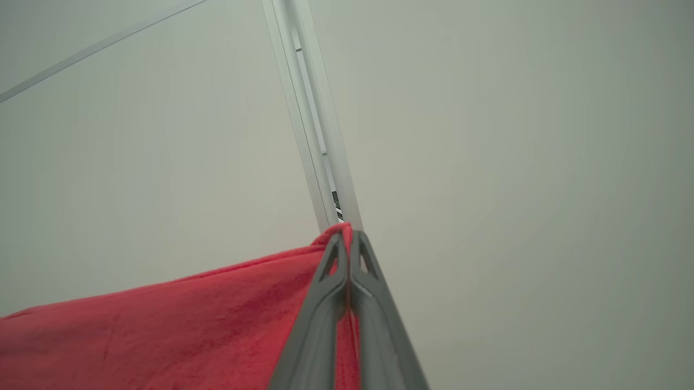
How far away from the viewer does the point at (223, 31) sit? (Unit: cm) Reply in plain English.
The point at (223, 31) has a depth from the camera of 46.0 centimeters.
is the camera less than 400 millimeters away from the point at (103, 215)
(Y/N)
N.
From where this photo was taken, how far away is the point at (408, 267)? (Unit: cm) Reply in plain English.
The estimated depth of the point at (408, 267) from the camera is 44.1 centimeters.
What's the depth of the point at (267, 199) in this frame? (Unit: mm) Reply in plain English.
In camera coordinates, the point at (267, 199) has a depth of 484 millimeters.
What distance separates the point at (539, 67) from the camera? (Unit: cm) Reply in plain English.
Relative to the camera, the point at (539, 67) sits at a depth of 35.0 centimeters.
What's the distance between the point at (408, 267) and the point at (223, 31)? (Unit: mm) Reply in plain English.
Measured point to point, the point at (408, 267) and the point at (223, 31) are 520 millimeters apart.
